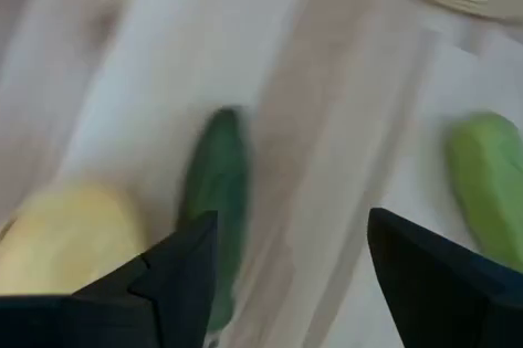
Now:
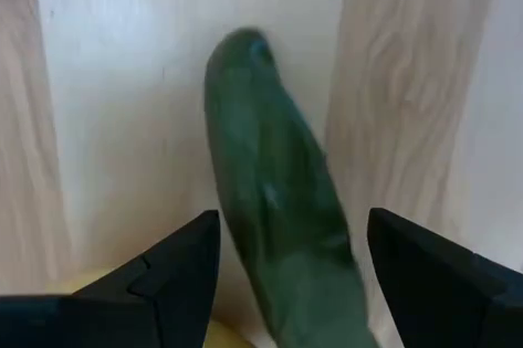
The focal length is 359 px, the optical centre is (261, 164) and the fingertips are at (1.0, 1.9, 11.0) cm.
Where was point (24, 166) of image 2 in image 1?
[48, 137]
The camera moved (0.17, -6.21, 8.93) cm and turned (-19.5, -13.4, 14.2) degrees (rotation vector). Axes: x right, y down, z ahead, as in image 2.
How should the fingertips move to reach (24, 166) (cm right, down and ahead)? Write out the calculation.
Match in image 1: (48, 137)
Lens distortion: small
With the camera's turn undone = (48, 137) rotated by (19.5, 13.4, -14.2) degrees = (126, 60)
Disparity in y = 60 − 166 = -106 px
Pixels from centre = 60 − 164 = -104 px
Depth = (focal length × move down − pixels from centre × move ahead) / disparity = (359 × (-6.21) − (-104) × 8.93) / (-106) = (-2229.39 − (-928.72)) / (-106) = -1300.67 / (-106) = 12.3 cm
Right of the camera = (x − centre x) × depth / focal length = (24 − 261) × 12.3 / 359 = -8.1 cm
Down from the camera = (y − centre y) × depth / focal length = (166 − 164) × 12.3 / 359 = 0.1 cm
Offset = (right, down, depth) − fingertips = (-8.1, 0.1, 12.3) − (1.0, 1.9, 11.0) = (-9.1, -1.8, 1.3) cm
Between the fingers? no
